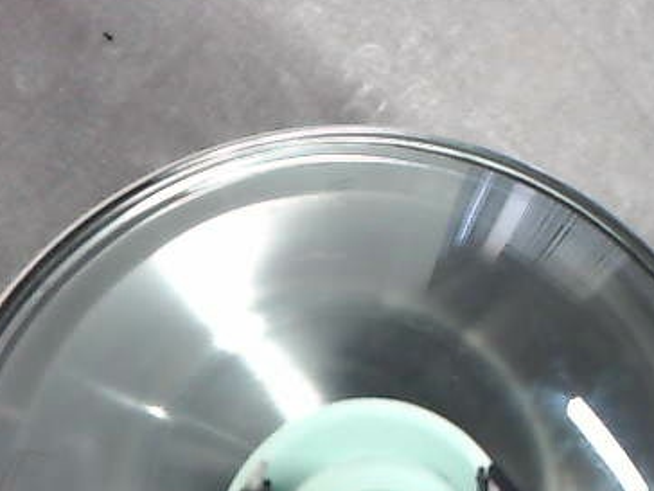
The spot at (547,189) has a depth from the camera of 6.3 inches.
In the real scene, the spot at (238,69) and the spot at (372,157) are separated by 7.0 inches, point to point.
The camera depth at the spot at (4,96) is 12.6 inches.
Ranking the spot at (281,446) and the spot at (31,90) by depth, the farther comes out as the spot at (31,90).
The range from the camera to the spot at (372,157) is 6.3 inches.
distance from the spot at (4,96) to the spot at (31,90) is roughly 0.4 inches
The range from the camera to the spot at (238,69) is 12.8 inches.
The estimated depth of the spot at (414,112) from the camera is 12.7 inches.
